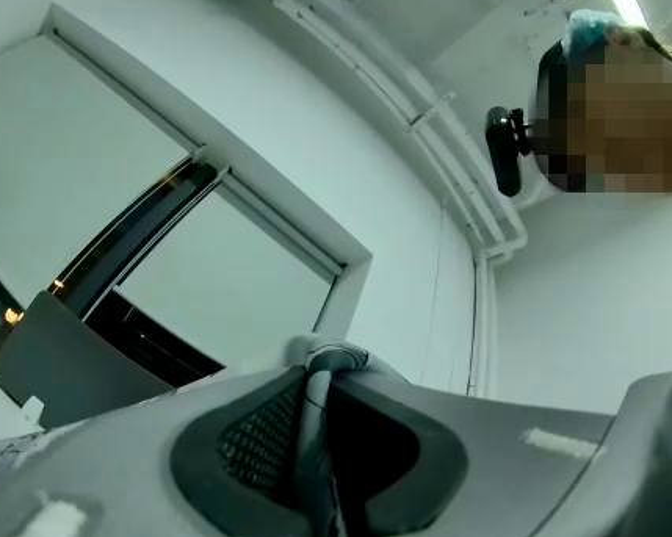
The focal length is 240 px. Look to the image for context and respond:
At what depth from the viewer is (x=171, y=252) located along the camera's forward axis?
67.7cm

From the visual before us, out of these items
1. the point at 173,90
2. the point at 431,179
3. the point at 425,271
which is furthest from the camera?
the point at 431,179

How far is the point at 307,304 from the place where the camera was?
98.1cm

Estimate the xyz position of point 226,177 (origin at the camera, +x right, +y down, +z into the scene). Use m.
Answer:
(-0.442, -0.371, 0.857)

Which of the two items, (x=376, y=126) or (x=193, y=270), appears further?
(x=376, y=126)

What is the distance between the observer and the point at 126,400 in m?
0.331

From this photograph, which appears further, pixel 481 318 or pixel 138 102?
pixel 481 318

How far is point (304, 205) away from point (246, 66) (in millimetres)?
818

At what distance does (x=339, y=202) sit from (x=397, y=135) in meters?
1.013

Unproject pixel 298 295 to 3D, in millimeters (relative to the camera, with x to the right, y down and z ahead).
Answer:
(-153, 111, 962)

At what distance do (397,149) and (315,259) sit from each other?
1116mm

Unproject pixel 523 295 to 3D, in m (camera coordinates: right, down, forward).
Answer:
(1.512, 0.228, 1.686)

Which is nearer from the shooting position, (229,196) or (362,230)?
(229,196)

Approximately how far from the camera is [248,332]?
78.5 cm

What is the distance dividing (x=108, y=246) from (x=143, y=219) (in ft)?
0.499

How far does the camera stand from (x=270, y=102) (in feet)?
2.994

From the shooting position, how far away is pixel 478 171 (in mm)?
1634

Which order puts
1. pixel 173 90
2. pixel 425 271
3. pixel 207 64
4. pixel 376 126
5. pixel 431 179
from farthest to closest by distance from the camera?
pixel 431 179
pixel 376 126
pixel 425 271
pixel 207 64
pixel 173 90

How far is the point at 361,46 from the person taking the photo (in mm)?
1125

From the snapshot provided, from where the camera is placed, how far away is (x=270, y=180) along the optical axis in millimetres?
868

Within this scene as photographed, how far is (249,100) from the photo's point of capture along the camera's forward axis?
0.836 metres

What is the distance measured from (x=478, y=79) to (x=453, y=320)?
1.959 m

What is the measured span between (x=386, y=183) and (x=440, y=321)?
32.83 inches
